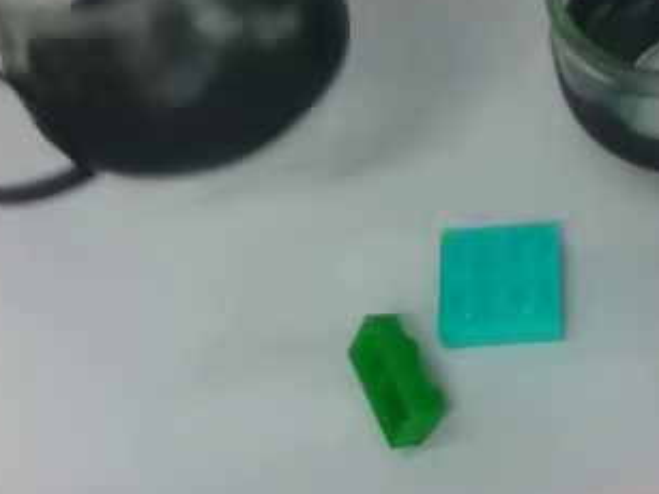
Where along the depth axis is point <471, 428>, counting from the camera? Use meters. 0.326 m
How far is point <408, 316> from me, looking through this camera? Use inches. 13.8 in
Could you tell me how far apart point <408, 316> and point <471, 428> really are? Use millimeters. 38 mm
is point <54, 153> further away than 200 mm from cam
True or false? True
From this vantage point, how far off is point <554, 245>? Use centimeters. 33.8 cm
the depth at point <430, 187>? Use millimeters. 370 mm
